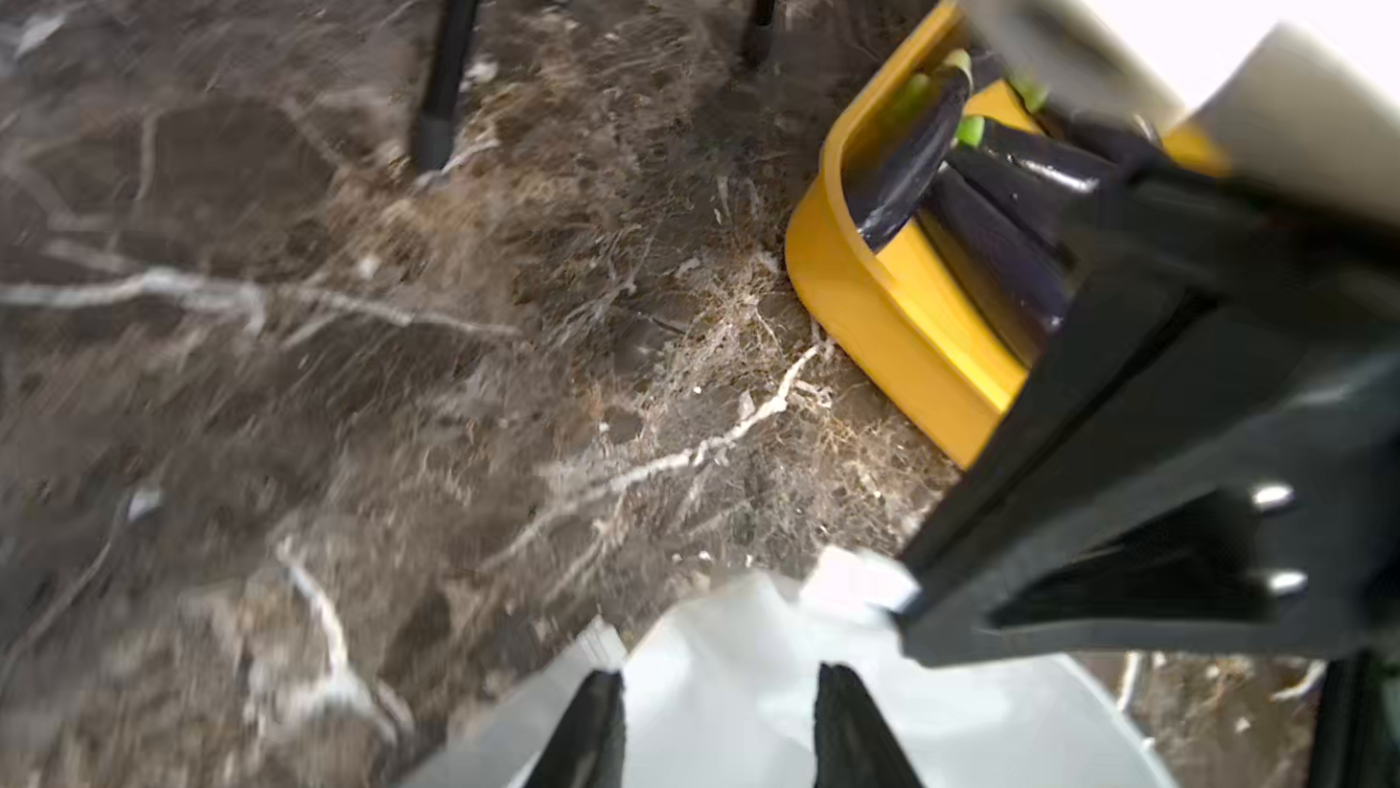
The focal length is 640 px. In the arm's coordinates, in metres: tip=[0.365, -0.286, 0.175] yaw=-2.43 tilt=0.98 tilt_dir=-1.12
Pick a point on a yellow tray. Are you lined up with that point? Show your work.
Yellow tray: at (888, 299)
Spot straight below the gripper: (549, 679)
Offset right in the picture ≈ 0.114 m
Offset up in the picture ≈ 0.130 m
Picture right, in the arm's axes = (cos(yaw), sin(yaw)) = (cos(-2.43), sin(-2.43)) = (-0.757, -0.653)
Picture up, in the arm's axes = (-sin(yaw), cos(yaw)) = (0.653, -0.757)
Move = offset right × picture right + offset up × picture up = 0.114 × (-0.757, -0.653) + 0.130 × (0.653, -0.757) = (-0.001, -0.173) m
Goal = tip + move = (0.365, -0.286) + (-0.001, -0.173) = (0.364, -0.459) m
Distance to move = √((-0.001)² + (-0.173)²) = 0.173 m
Lined up (within 0.02 m)? 0.173 ≥ 0.02, so no
